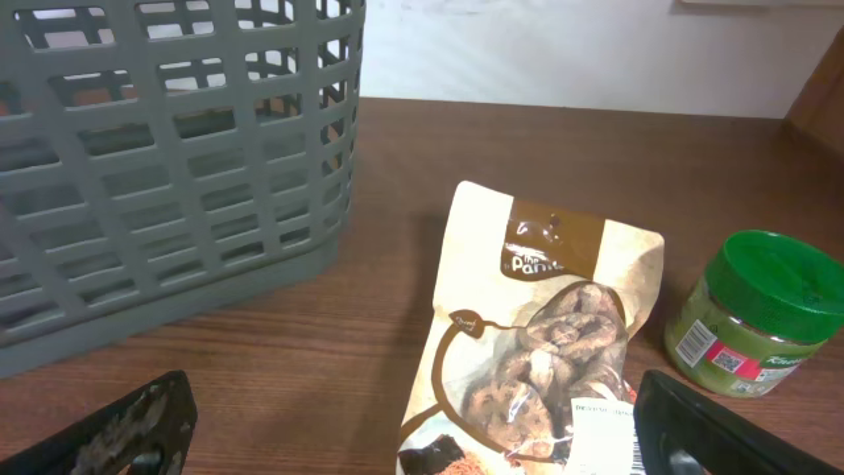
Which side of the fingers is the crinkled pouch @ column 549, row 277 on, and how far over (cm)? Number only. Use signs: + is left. -8.9
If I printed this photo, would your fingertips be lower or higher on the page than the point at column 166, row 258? lower
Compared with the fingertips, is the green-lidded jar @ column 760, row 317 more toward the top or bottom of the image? top
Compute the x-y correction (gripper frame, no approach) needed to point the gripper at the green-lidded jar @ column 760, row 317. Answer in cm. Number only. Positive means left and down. (-17.9, 6.0)
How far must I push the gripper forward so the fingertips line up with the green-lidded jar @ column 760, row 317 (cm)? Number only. 11.5
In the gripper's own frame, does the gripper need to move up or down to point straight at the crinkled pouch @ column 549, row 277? down
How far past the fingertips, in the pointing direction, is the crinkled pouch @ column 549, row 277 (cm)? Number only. 18.7
